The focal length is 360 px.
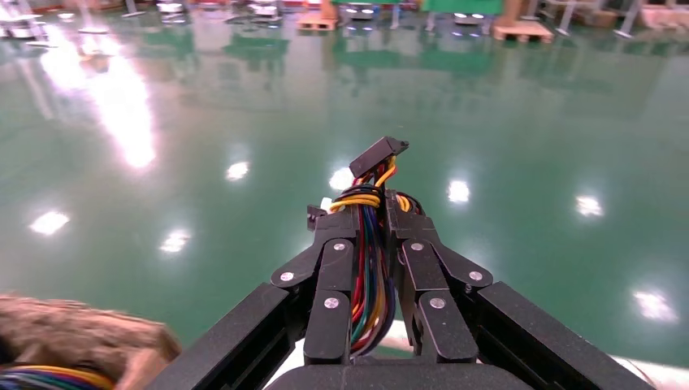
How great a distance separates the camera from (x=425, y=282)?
3.81 inches

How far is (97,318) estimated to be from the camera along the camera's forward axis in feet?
0.827

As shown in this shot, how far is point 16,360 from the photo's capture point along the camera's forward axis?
26.1cm

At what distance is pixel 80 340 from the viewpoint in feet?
0.817

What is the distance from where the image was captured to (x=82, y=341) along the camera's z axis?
0.249m

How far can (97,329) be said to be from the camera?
0.248 metres

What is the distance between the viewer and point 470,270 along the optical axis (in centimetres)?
10.5

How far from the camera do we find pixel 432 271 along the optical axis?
0.334 ft
